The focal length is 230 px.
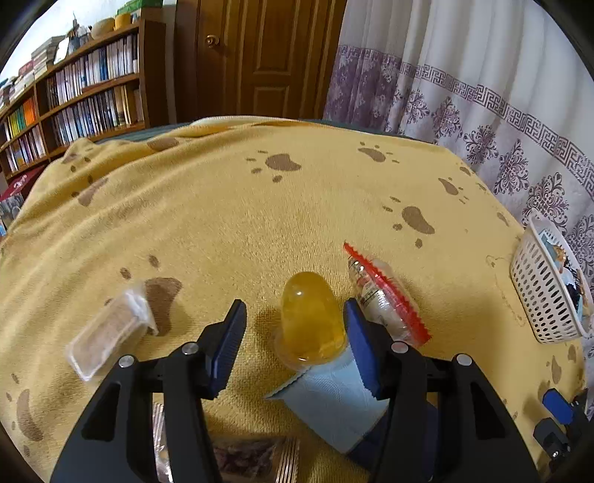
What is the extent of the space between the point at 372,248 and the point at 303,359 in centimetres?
11.3

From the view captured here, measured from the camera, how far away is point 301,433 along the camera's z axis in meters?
0.090

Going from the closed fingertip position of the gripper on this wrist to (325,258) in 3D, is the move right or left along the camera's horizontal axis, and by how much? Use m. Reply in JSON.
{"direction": "right", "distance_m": 0.023}

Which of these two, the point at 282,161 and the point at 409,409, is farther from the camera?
the point at 282,161

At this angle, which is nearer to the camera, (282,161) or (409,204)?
(409,204)

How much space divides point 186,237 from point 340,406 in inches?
6.12

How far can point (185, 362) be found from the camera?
0.220 feet

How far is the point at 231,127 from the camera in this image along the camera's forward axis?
28.7cm

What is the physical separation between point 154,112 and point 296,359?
1.173 m

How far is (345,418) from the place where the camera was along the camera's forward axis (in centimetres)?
8.7

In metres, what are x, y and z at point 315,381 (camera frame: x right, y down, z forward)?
(0.010, 0.068, 0.099)

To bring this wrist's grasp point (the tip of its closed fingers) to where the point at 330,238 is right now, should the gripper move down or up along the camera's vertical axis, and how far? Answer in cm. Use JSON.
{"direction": "up", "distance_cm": 4.0}

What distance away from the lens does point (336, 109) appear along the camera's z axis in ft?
2.757

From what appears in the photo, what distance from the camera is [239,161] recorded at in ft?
0.798

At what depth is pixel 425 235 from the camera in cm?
20.3

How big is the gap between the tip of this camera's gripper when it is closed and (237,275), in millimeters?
46

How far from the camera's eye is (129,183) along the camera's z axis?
7.15 inches

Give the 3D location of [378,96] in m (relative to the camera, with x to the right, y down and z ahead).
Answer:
(0.317, -0.564, 0.695)

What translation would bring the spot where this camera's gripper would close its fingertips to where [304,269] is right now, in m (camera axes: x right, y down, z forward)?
(0.007, -0.017, 0.030)

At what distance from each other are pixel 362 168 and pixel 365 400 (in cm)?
25.5

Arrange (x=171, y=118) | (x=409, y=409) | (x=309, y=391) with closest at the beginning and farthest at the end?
(x=409, y=409)
(x=309, y=391)
(x=171, y=118)

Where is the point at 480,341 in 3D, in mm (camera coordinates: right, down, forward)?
(156, 81, 131)

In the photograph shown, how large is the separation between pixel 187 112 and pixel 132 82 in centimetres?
38.6

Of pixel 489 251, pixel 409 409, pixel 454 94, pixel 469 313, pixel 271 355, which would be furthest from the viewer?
pixel 454 94

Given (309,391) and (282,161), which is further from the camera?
(282,161)

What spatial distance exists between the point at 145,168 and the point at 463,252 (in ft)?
1.161

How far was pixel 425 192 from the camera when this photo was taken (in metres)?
0.260
